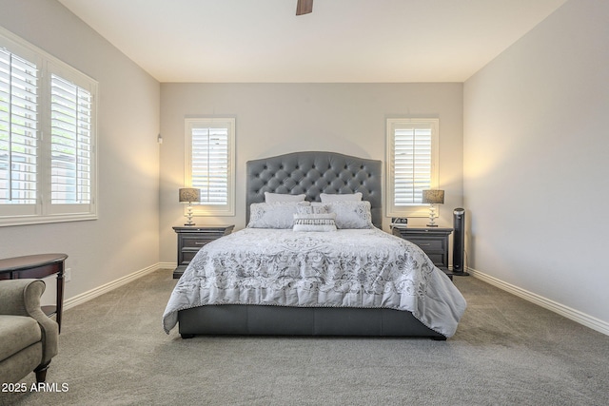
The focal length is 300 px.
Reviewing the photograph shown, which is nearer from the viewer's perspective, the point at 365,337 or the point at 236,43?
the point at 365,337

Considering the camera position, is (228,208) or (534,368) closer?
(534,368)

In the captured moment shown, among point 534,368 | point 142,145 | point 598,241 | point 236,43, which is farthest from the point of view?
point 142,145

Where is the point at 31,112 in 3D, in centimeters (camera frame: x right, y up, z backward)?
(-240, 80, -264)

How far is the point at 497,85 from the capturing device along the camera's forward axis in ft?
13.1

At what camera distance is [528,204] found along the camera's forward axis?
3420mm

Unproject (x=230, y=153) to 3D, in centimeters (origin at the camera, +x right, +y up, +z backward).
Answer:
(-118, 79, -482)

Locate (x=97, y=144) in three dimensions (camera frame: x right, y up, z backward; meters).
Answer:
(-2.39, 0.68, -3.46)

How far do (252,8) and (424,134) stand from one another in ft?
10.3

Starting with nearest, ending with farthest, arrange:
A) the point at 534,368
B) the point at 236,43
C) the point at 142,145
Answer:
the point at 534,368 → the point at 236,43 → the point at 142,145

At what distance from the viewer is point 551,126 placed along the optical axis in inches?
122

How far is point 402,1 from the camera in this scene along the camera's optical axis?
2861mm

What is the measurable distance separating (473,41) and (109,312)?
16.4 feet

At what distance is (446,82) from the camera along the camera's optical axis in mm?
4773

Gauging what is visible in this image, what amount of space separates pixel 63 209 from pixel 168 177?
1969mm

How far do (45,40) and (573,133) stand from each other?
5.05 m

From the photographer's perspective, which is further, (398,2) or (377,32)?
(377,32)

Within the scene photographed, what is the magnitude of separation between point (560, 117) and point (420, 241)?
2104mm

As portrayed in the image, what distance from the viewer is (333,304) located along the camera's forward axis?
92.0 inches

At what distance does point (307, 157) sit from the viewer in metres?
4.69

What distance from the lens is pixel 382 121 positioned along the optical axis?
479cm

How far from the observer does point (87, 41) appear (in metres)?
3.32

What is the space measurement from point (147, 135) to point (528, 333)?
514cm
